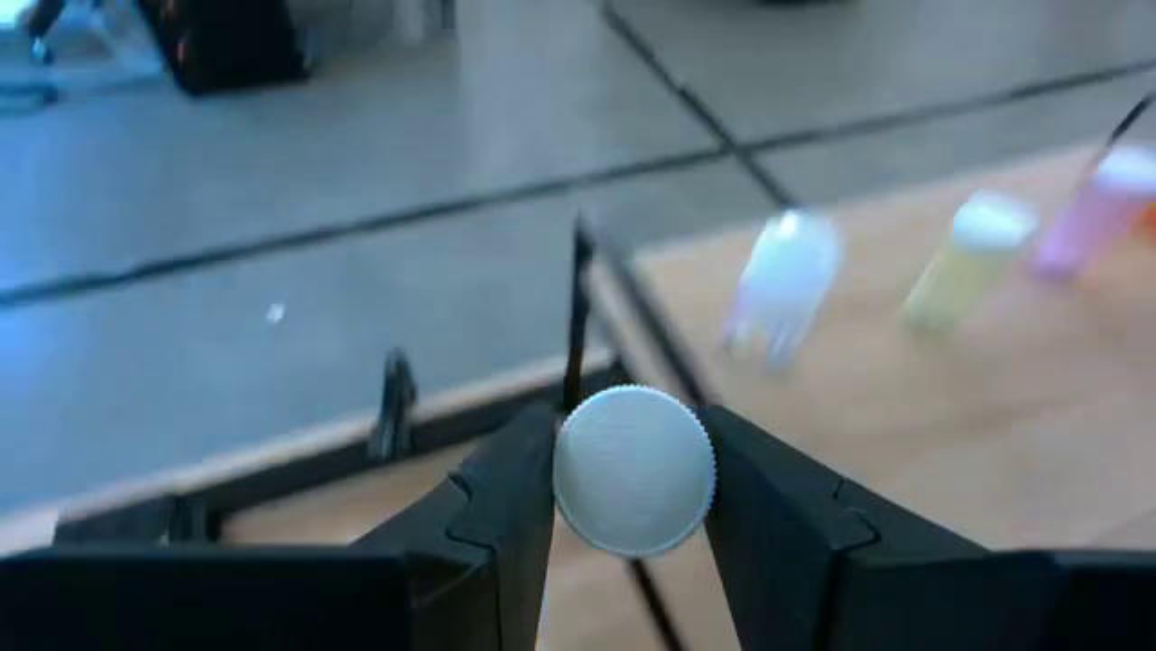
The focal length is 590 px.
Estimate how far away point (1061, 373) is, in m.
0.27
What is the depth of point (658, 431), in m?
0.09
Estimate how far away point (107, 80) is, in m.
2.13
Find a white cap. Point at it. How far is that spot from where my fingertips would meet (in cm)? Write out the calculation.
Where the fingertips would meet: pixel (636, 433), depth ≈ 11.0 cm
White cap: pixel (634, 469), depth ≈ 8.9 cm
Forward = object depth - fingertip depth = 8.9 - 11.0 = -2.1 cm
Right of the fingertips ≈ -0.2 cm
Down from the fingertips ≈ 0.2 cm
Total distance = √(forward² + right² + down²) = √((-2.1)² + (-0.2)² + 0.2²) = 2.1 cm
